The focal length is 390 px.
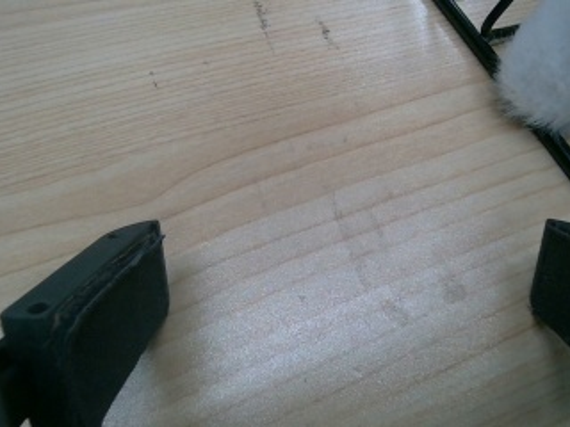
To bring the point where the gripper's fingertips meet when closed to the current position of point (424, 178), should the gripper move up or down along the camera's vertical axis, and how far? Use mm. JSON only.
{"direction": "up", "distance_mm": 18}

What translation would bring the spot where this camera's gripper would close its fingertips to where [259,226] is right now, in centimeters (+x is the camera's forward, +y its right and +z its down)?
(0.0, -2.3, -0.4)

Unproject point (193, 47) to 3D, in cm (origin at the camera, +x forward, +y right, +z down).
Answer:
(14.5, -3.4, -6.2)

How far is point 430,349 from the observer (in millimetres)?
96

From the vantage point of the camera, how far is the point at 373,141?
123 millimetres

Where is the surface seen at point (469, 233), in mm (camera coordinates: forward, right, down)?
(108, 53, 6)

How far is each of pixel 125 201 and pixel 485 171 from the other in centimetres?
11.0

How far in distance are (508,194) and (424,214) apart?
2.7 cm

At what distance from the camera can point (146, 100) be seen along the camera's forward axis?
0.14m

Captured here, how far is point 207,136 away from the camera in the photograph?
0.419 ft

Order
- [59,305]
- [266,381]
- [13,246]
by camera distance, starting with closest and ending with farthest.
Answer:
[59,305]
[266,381]
[13,246]

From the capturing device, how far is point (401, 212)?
0.366ft

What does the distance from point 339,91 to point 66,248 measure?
0.322 ft

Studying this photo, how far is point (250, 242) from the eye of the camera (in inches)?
4.38

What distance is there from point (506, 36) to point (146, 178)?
0.14 metres

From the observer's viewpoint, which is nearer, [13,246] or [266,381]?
[266,381]

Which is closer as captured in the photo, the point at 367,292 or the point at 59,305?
the point at 59,305

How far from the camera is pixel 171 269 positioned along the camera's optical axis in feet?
0.36

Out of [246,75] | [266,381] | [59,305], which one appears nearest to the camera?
[59,305]

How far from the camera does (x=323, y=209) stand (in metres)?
0.11

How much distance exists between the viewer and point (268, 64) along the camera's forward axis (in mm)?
139

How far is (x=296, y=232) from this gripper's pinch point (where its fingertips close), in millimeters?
13

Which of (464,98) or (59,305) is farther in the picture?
(464,98)

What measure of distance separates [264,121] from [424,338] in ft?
0.27

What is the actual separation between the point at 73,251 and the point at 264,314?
58 millimetres

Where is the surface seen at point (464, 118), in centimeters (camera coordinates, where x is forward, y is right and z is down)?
(12.4, 5.9, -3.1)

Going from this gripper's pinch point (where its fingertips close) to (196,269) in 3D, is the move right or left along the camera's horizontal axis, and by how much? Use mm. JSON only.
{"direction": "left", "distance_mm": 40}
